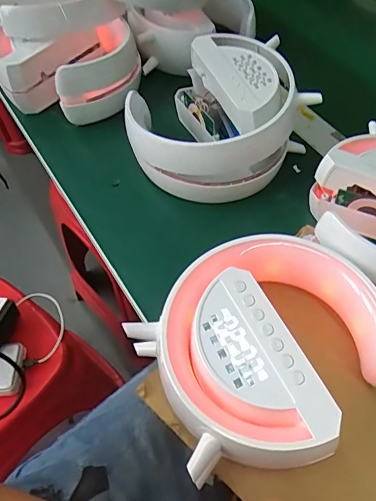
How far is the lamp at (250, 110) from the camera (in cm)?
41.3
